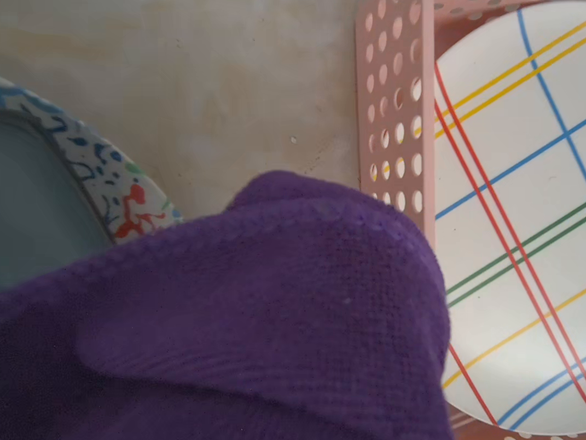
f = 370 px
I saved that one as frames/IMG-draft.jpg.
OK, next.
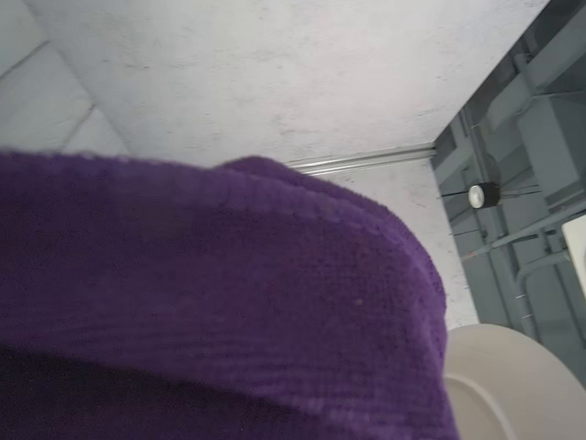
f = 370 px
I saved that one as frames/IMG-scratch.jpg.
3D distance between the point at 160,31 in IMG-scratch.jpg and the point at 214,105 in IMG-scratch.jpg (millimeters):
161
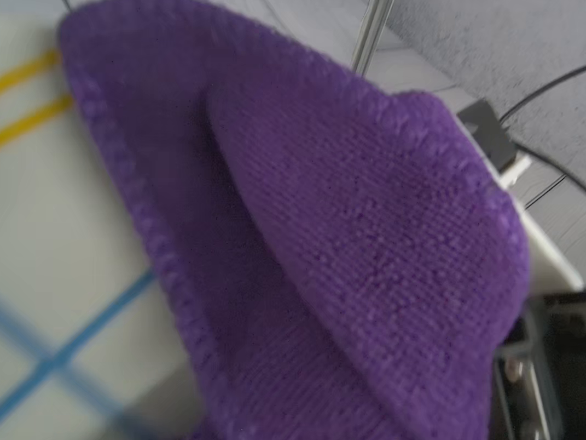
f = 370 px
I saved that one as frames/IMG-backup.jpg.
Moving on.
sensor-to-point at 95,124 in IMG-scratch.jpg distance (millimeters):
657
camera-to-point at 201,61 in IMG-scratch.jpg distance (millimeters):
539
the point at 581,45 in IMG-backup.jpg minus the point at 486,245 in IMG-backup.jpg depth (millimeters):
428
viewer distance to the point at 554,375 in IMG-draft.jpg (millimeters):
214
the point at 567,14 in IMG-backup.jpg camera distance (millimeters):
487
